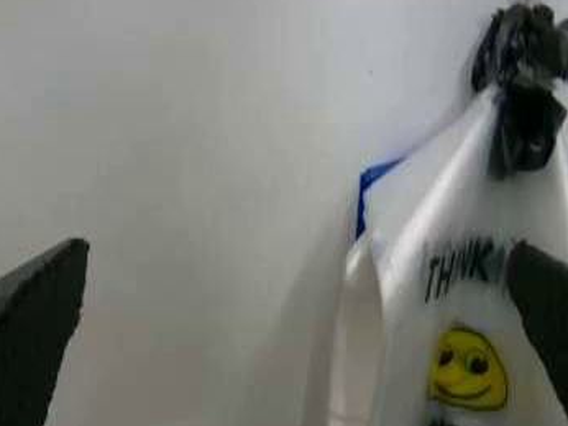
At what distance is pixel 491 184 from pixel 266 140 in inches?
8.02

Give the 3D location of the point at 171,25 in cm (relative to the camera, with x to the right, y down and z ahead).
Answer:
(-9.4, -11.6, 44.7)

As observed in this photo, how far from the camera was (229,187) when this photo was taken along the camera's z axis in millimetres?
470

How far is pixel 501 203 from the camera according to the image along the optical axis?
0.502 meters

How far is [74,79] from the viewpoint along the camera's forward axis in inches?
17.21

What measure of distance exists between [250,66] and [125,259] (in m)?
0.166

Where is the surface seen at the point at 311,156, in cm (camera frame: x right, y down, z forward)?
(2.4, -3.7, 48.0)

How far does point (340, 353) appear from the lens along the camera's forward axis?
444 millimetres

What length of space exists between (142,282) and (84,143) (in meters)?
0.102

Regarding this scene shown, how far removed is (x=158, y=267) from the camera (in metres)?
0.466

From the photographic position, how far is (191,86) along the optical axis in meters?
0.455

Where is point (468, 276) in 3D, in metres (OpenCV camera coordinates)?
(0.171, 0.045, 0.503)

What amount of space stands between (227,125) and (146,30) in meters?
0.089

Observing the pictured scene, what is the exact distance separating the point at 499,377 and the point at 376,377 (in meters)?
0.176

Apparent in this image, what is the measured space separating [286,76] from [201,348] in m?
0.197

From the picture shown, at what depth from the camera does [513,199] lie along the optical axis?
1.618 feet

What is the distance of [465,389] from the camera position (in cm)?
52.1

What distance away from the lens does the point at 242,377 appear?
49.0 cm
